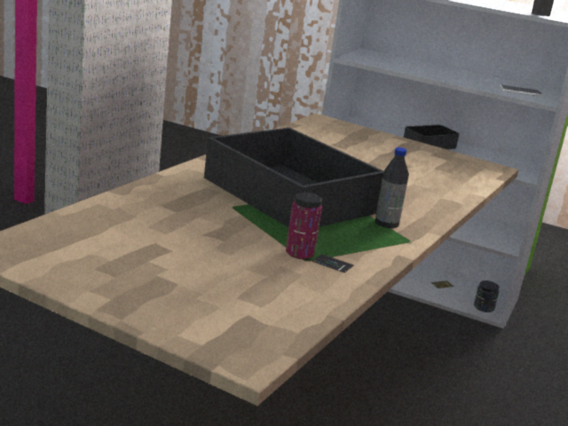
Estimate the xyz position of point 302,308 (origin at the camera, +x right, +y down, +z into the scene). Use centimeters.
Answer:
(3.8, 19.7, 173.6)

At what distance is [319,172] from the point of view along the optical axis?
7.942 feet

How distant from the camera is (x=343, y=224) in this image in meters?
2.175

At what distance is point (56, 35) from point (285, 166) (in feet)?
3.884

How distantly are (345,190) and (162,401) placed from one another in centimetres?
91.5

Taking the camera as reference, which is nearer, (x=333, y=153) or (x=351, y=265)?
(x=351, y=265)

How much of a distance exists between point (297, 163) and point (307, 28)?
231.9 cm

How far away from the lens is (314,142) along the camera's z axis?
2.418 meters

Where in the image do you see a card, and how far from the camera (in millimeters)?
[333, 263], 1953 millimeters

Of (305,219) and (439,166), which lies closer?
(305,219)

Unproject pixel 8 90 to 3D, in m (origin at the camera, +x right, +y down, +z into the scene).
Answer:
(-1.760, -0.779, 5.360)

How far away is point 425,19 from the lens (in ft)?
10.950

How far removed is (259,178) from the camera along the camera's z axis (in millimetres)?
2171

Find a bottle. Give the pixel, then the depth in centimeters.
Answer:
(392, 191), 215.5 centimeters

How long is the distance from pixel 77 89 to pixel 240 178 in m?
1.214

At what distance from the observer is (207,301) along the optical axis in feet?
5.617

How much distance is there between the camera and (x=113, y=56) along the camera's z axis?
3.266m

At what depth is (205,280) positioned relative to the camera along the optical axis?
1793 millimetres

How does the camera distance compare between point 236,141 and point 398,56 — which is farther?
point 398,56
